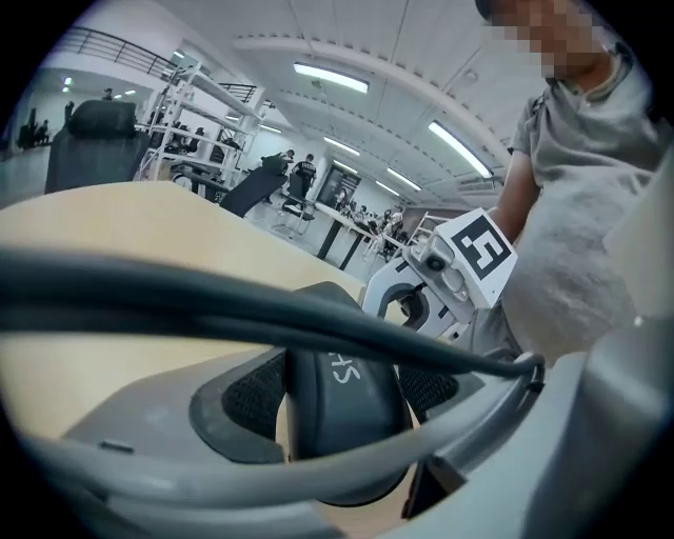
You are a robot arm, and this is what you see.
When you look at this picture and think about how far things are from the camera, which would you say is nearer, the surface at [330, 193] or the surface at [301, 264]? Pretty sure it's the surface at [301, 264].
From the viewpoint of this shot, is the surface at [339, 172] under 9.9 m away? True or false? true
How far apart, point to point, are the surface at [355, 221] and the surface at [445, 187]? Use m. The distance is about 3.72 m.
Judging from the image, how far is the surface at [339, 172] from the surface at [192, 257]? Use m. Just about 5.39 m.
For this photo, is the surface at [192, 257] or the surface at [355, 221] closer to the camera? The surface at [192, 257] is closer to the camera.
